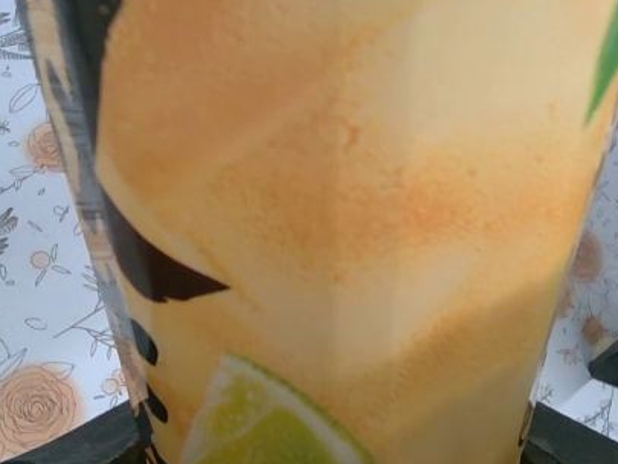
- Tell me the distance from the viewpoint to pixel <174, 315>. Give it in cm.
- roughly 6.3 cm
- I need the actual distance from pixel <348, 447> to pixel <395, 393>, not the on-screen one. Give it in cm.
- roughly 0.9 cm
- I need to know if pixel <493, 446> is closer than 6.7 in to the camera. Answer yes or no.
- yes
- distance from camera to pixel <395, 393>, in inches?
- roughly 2.5 in
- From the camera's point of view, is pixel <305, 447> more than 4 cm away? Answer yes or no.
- yes
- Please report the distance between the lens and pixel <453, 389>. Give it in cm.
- roughly 6.6 cm
